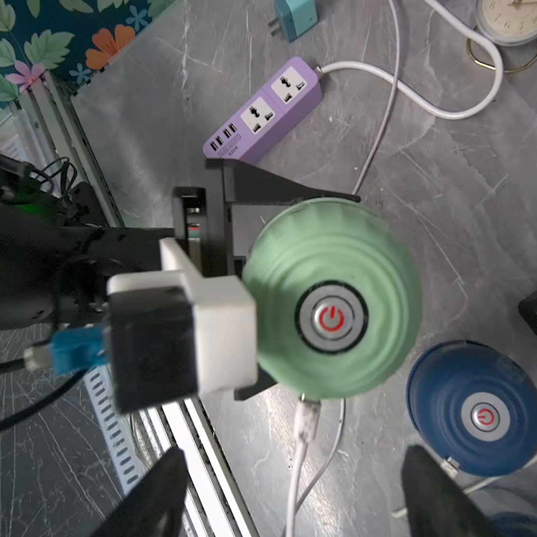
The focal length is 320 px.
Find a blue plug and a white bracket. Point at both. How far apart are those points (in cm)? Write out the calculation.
Blue plug: pixel (76, 350), depth: about 10.4 cm
White bracket: pixel (223, 319), depth: about 10.6 cm
Difference in the image plane: about 4.8 cm
Depth difference = 10.6 - 10.4 = 0.2 cm
Distance = sqrt(difference in the image plane^2 + depth difference^2) = sqrt(4.8^2 + 0.2^2) = 4.8 cm
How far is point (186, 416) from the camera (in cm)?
39.4
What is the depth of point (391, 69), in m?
0.389
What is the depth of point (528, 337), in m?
0.315
